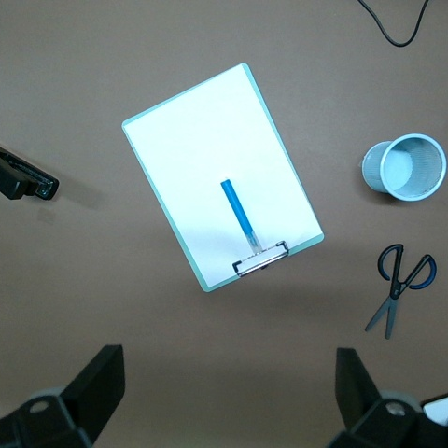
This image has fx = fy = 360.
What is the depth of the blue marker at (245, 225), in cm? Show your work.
Physical size ≈ 12.8 cm
Opposite edges: (225, 181), (258, 252)
Size in pixels = √((258 - 225)² + (252 - 181)²) = 78 px
Distance = focal length × physical size / size in pixels = 360 × 12.8 / 78 = 59.1 cm
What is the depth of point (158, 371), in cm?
63.2
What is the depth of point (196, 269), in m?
0.606
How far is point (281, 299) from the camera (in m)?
0.611
